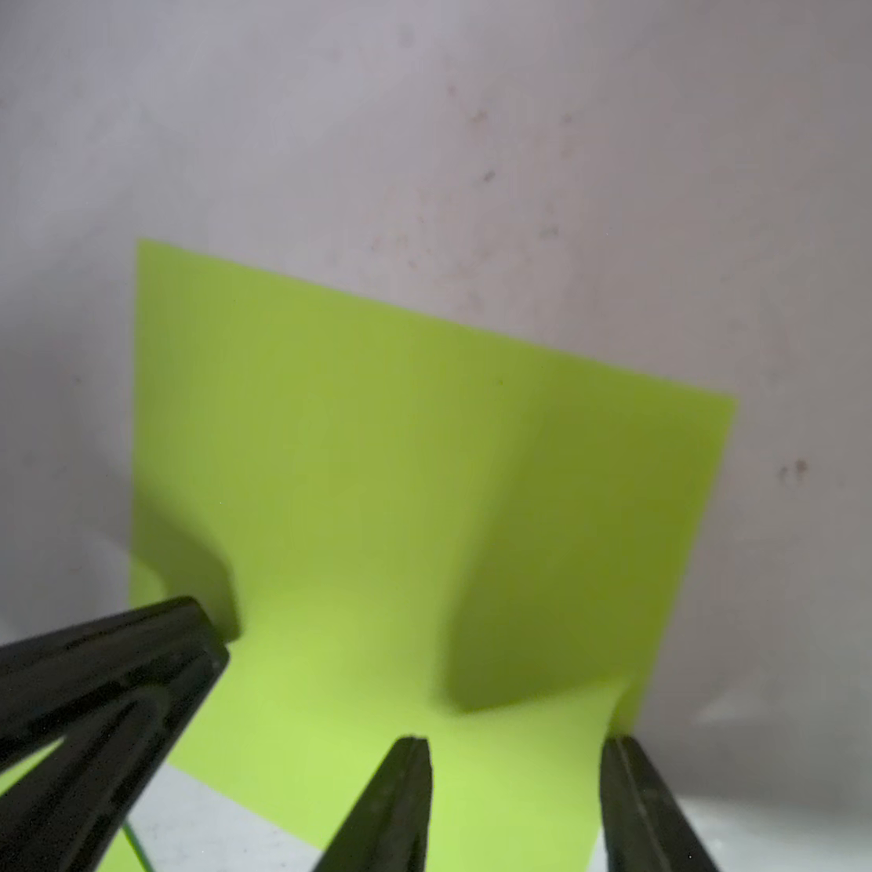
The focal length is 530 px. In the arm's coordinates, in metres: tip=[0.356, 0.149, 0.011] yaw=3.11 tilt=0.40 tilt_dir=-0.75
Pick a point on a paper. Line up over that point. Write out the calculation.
Paper: at (433, 489)
Where the gripper would land: (522, 746)
Gap right in the image ≈ -0.016 m
Gap up in the image ≈ 0.046 m
Image right, in the arm's axes = (cos(yaw), sin(yaw)) = (cos(3.11), sin(3.11)) = (-1.000, 0.032)
Image up, in the arm's axes = (-sin(yaw), cos(yaw)) = (-0.032, -1.000)
Move = gap right × image right + gap up × image up = -0.016 × (-1.000, 0.032) + 0.046 × (-0.032, -1.000) = (0.015, -0.047) m
New position = tip + move = (0.356, 0.149) + (0.015, -0.047) = (0.371, 0.102) m
Length of the move = √(0.015² + (-0.047)²) = 0.049 m
Lined up already (within 0.02 m)? 0.049 ≥ 0.02, so no
